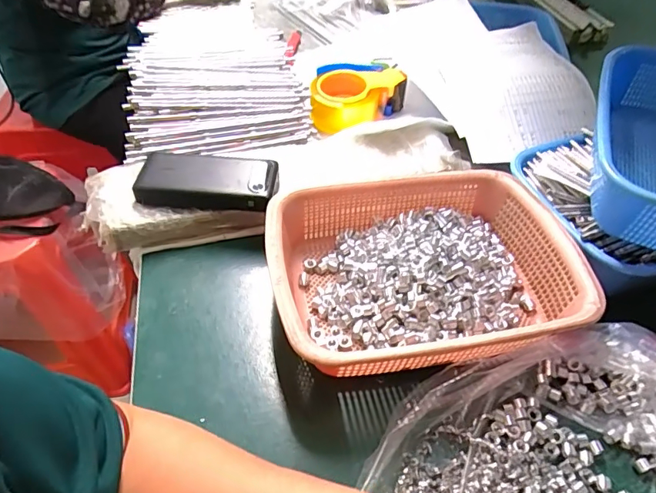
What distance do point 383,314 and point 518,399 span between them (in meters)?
0.140

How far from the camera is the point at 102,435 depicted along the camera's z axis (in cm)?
28.5

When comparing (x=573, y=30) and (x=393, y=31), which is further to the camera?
(x=573, y=30)

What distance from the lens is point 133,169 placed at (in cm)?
54.5

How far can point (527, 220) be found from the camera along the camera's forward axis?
0.511 meters

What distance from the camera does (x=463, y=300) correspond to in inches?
18.13

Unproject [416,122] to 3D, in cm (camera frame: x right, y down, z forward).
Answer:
(11.8, -16.6, 62.7)

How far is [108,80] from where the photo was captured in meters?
1.007

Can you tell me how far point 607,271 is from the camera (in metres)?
0.469

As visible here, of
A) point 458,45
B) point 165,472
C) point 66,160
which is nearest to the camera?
point 165,472

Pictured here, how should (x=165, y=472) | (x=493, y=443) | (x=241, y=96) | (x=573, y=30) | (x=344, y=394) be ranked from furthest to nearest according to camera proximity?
(x=573, y=30) > (x=241, y=96) > (x=344, y=394) > (x=493, y=443) > (x=165, y=472)

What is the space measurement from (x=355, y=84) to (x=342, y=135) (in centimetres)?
11.3

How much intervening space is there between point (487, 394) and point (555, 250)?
0.167 m

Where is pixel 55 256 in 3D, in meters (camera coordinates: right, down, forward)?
(-0.527, 0.020, 0.903)

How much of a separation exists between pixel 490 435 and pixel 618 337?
0.167m

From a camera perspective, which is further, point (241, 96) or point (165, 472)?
point (241, 96)

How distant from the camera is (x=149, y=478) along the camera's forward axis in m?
0.301

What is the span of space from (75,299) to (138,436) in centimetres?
72.4

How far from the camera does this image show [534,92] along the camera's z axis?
0.671 metres

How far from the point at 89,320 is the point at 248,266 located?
2.000 ft

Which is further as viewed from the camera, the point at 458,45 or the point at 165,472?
the point at 458,45

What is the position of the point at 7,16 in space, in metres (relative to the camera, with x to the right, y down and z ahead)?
(-0.610, -0.437, 0.890)

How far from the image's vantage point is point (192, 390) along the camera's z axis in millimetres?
423
